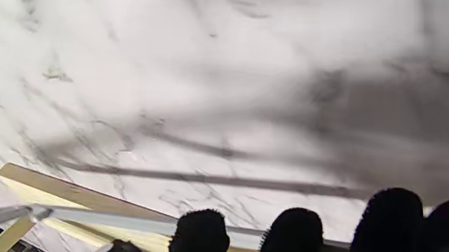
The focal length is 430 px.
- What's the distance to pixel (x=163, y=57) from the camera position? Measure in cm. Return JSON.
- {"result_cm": 17.3}
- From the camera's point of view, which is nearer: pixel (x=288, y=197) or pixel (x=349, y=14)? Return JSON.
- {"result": "pixel (x=349, y=14)"}
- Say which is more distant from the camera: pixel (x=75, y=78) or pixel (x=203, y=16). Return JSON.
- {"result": "pixel (x=75, y=78)"}
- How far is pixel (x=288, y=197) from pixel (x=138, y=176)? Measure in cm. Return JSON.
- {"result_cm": 10.9}
